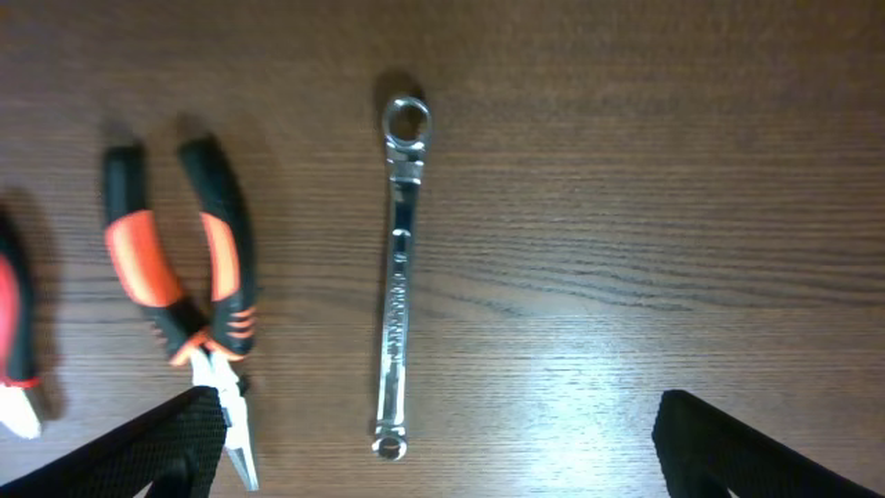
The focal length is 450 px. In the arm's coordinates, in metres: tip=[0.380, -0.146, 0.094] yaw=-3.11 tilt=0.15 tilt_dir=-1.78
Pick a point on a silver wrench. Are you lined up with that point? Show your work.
Silver wrench: at (407, 150)
Spot straight below the gripper: (431, 261)
Gap right in the image ≈ -0.009 m
Gap up in the image ≈ 0.048 m
Image right, in the arm's axes = (cos(yaw), sin(yaw)) = (cos(-3.11), sin(-3.11)) = (-1.000, -0.032)
Image up, in the arm's axes = (-sin(yaw), cos(yaw)) = (0.032, -1.000)
Move = gap right × image right + gap up × image up = -0.009 × (-1.000, -0.032) + 0.048 × (0.032, -1.000) = (0.011, -0.048) m
New position = tip + move = (0.380, -0.146) + (0.011, -0.048) = (0.391, -0.194) m
Distance to move = √(0.011² + (-0.048)²) = 0.049 m
Lined up (within 0.02 m)? 0.049 ≥ 0.02, so no
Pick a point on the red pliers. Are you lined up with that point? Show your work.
Red pliers: at (208, 340)
Spot straight below the gripper: (431, 261)
Gap right in the image ≈ -0.095 m
Gap up in the image ≈ -0.030 m
Image right, in the arm's axes = (cos(yaw), sin(yaw)) = (cos(-3.11), sin(-3.11)) = (-1.000, -0.032)
Image up, in the arm's axes = (-sin(yaw), cos(yaw)) = (0.032, -1.000)
Move = gap right × image right + gap up × image up = -0.095 × (-1.000, -0.032) + (-0.030) × (0.032, -1.000) = (0.094, 0.033) m
New position = tip + move = (0.380, -0.146) + (0.094, 0.033) = (0.474, -0.113) m
Distance to move = √(0.094² + 0.033²) = 0.100 m
Lined up (within 0.02 m)? 0.100 ≥ 0.02, so no
